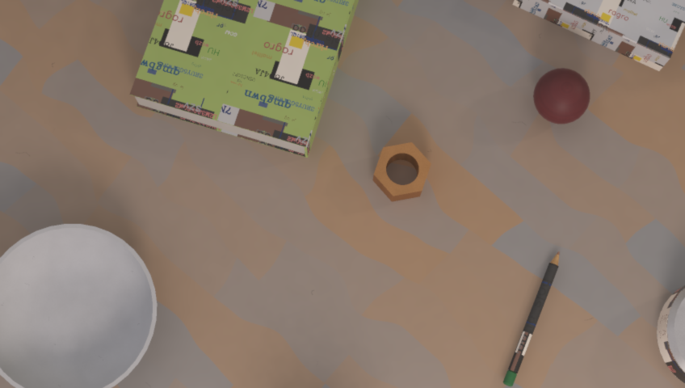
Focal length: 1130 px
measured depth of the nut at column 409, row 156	33.8 inches
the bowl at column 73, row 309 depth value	33.1 inches
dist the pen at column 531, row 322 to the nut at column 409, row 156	6.1 inches
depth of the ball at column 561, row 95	33.2 inches
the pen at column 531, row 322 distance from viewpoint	33.0 inches
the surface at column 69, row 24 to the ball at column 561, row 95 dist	15.3 inches
